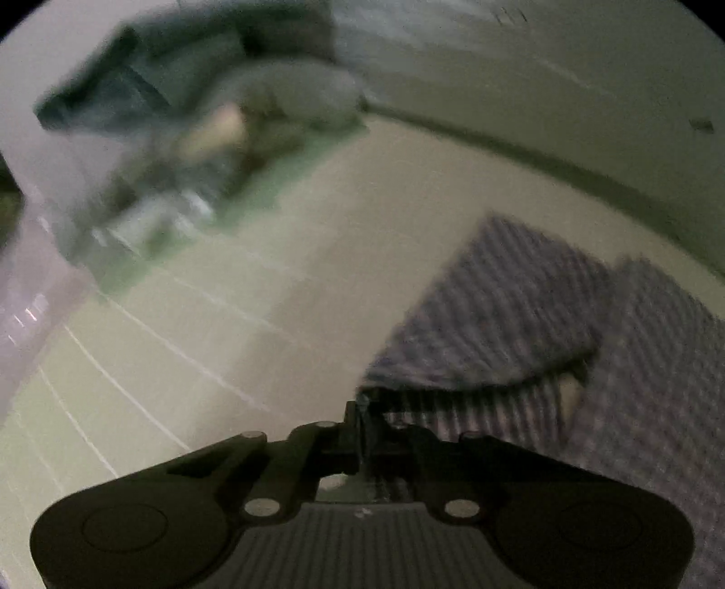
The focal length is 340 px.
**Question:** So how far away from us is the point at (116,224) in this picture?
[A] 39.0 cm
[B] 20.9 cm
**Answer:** B

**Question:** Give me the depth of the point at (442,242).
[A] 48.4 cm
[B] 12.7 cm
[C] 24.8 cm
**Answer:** C

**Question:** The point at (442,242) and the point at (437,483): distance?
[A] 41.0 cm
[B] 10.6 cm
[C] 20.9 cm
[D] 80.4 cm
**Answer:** C

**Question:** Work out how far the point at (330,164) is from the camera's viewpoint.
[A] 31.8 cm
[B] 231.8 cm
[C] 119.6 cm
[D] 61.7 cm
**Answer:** A

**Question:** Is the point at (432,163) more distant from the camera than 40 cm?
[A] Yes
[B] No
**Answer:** B

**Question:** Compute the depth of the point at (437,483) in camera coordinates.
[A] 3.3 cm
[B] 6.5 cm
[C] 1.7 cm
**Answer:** B

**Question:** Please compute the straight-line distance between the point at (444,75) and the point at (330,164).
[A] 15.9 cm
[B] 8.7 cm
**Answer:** A

